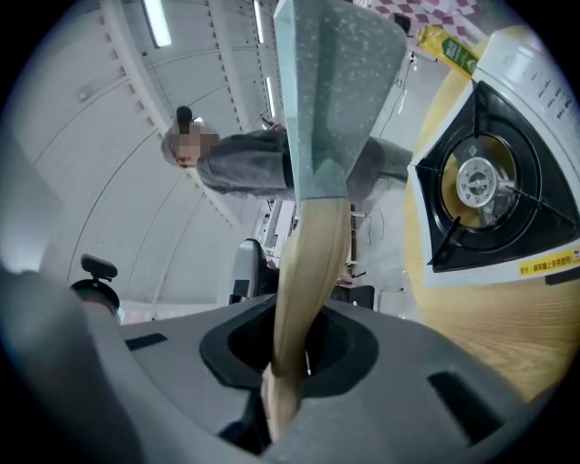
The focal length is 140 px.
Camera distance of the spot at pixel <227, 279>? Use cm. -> 343.1 cm.
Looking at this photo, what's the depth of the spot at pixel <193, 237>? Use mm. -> 2118 mm.
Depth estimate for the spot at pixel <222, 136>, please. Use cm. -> 233.5 cm.
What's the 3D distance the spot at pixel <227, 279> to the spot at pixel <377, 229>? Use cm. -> 369.9 cm.
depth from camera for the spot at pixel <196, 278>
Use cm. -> 223.2 cm.
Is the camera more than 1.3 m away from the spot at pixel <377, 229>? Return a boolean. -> True
